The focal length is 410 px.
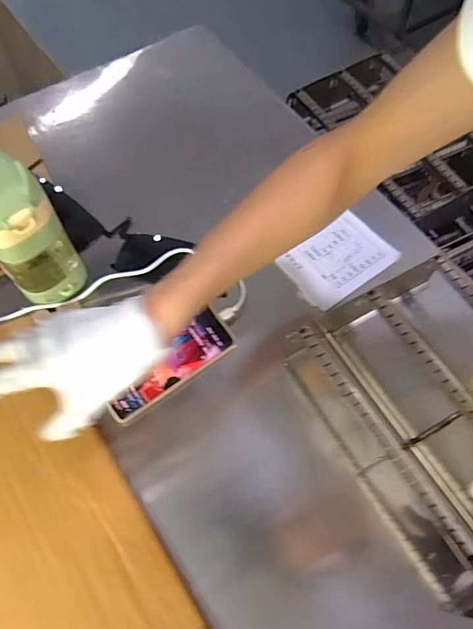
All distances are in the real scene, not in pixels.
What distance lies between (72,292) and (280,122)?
412 mm

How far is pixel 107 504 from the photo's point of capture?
38.9cm

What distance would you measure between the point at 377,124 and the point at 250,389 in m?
0.37

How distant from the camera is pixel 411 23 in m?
2.14

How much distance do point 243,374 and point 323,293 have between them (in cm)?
17.0

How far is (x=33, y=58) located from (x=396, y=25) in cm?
152.1

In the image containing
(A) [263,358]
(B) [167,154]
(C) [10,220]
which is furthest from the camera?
(B) [167,154]

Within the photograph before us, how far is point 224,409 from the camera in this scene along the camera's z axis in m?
0.59

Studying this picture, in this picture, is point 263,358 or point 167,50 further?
point 167,50

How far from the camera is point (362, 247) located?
0.55 metres

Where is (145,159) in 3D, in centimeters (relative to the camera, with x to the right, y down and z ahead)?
(-13.2, -20.9, 66.3)

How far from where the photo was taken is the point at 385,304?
44.5 centimetres

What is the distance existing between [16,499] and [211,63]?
0.71 metres

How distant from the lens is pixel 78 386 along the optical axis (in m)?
0.31

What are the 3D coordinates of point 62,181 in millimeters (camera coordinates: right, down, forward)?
(-239, -168, 620)

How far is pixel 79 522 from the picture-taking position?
1.228 ft

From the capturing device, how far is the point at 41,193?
43.4 centimetres

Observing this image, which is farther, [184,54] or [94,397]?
[184,54]

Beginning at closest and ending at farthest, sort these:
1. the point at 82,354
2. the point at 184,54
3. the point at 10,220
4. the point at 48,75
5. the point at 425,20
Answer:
the point at 82,354, the point at 10,220, the point at 184,54, the point at 48,75, the point at 425,20

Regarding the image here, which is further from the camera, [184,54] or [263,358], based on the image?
[184,54]

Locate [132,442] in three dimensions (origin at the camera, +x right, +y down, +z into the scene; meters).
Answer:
(-0.143, 0.181, 0.535)

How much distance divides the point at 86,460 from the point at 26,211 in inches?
9.75

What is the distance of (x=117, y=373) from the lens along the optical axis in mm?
317
